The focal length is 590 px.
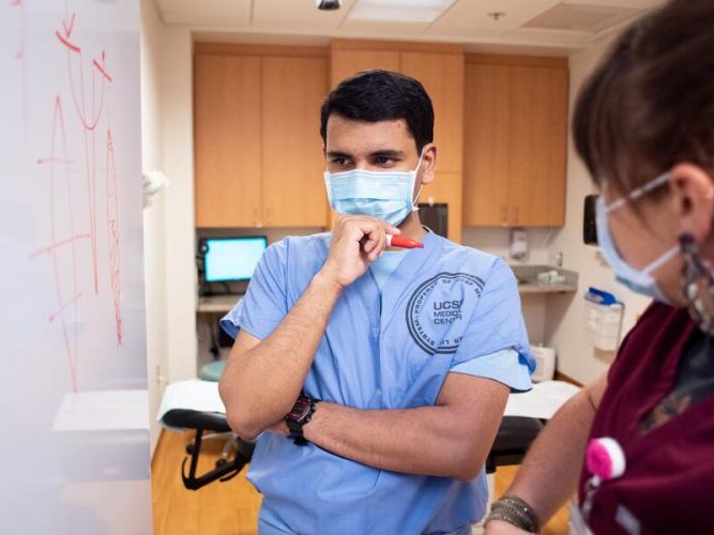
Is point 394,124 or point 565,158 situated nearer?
point 394,124

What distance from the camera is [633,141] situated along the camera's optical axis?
53 cm

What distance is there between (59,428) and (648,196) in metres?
0.72

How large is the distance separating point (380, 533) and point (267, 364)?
0.35 metres

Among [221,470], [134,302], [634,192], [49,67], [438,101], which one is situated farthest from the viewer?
[438,101]

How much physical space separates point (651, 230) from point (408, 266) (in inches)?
23.9

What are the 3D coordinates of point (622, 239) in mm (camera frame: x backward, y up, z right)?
(-586, 28, 258)

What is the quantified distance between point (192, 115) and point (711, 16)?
3702 mm

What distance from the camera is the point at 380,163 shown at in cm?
114

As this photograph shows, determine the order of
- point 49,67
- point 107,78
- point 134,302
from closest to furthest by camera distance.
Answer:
point 49,67
point 107,78
point 134,302

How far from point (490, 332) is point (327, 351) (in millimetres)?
296

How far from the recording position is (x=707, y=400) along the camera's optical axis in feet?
1.86

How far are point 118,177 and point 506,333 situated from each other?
2.48 ft

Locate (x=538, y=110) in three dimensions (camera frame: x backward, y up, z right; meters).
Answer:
(-4.53, 1.19, 1.37)

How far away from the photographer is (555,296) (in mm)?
4847

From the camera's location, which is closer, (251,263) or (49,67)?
(49,67)

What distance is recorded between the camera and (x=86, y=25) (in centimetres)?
82

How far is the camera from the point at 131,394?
1.14m

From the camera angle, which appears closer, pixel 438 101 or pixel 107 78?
pixel 107 78

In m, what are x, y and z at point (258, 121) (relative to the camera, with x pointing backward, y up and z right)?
(-4.06, 1.01, -0.68)

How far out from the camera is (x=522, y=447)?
213 centimetres

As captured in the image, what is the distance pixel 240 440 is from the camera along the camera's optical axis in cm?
234

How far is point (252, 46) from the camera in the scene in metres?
4.07
